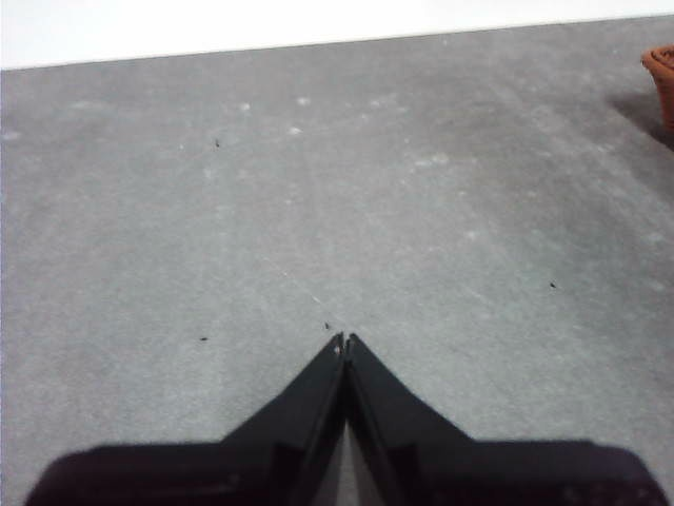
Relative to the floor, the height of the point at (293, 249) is zero centimetres.
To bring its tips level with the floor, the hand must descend eleven centimetres.
